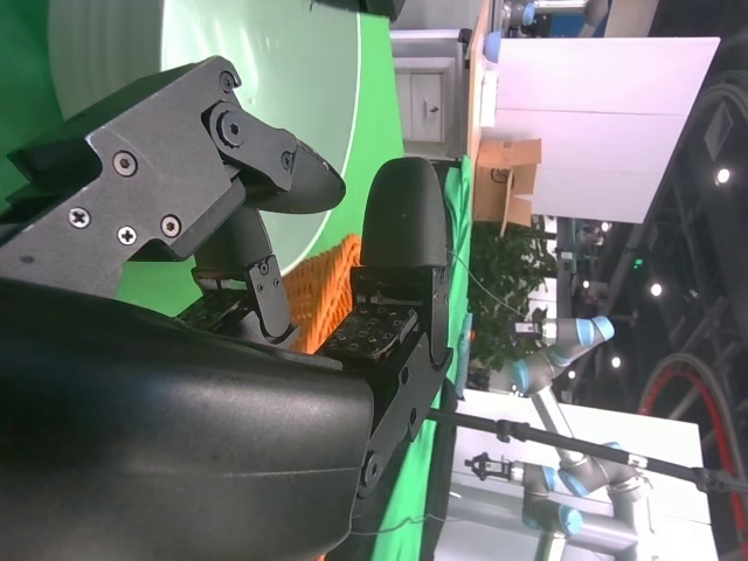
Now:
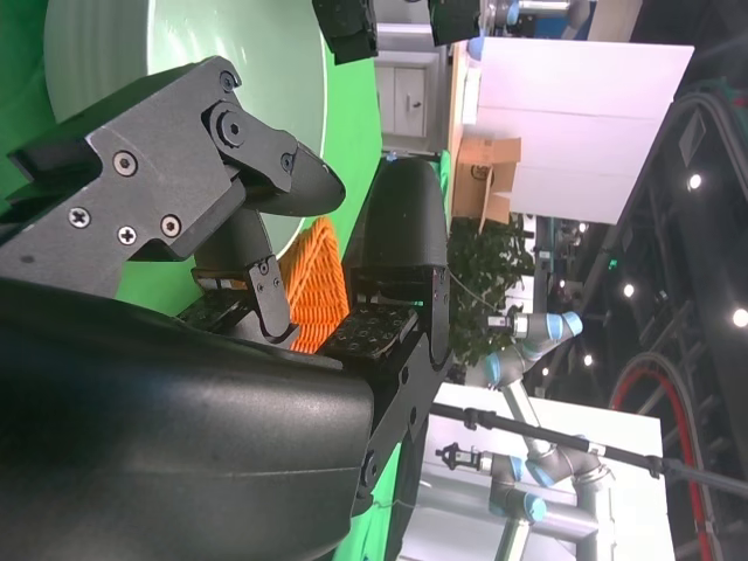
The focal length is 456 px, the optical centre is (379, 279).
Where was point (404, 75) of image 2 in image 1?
[421, 80]
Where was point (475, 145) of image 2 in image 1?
[494, 148]
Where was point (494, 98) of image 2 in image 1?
[513, 100]
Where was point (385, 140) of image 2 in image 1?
[405, 147]
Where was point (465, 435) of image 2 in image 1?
[497, 446]
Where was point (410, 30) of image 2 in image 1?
[426, 36]
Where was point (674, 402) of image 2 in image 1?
[710, 405]
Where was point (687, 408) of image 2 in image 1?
[724, 411]
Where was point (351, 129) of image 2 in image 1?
[373, 139]
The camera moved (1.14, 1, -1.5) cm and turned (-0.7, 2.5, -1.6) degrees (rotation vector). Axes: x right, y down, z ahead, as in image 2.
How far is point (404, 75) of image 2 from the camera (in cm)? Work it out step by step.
In image 1: (421, 80)
Lens distortion: small
With the camera's turn undone = (421, 80) rotated by (0.7, -2.5, 1.6) degrees = (407, 75)
Shift in x = 407 - 404 = 3 px, too small to triangulate
Depth ≈ 228.4 cm
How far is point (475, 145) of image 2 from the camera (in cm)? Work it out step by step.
In image 1: (494, 148)
Lens distortion: small
With the camera's turn undone = (494, 148) rotated by (0.7, -2.5, 1.6) degrees = (477, 146)
Shift in x = 477 - 475 = 2 px, too small to triangulate
Depth ≈ 265.4 cm
